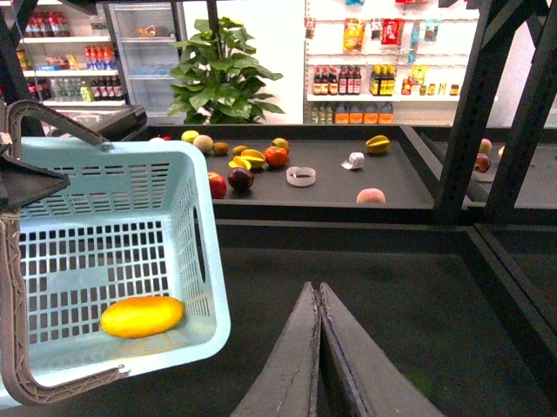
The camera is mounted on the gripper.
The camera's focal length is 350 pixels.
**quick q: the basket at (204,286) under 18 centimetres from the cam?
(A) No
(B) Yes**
(A) No

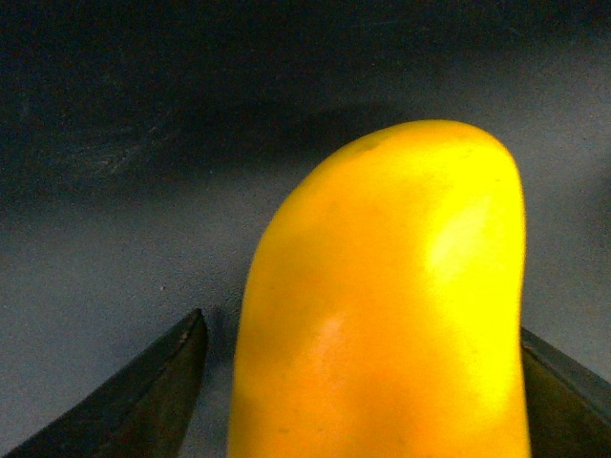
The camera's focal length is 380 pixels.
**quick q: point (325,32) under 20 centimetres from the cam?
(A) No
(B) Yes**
(B) Yes

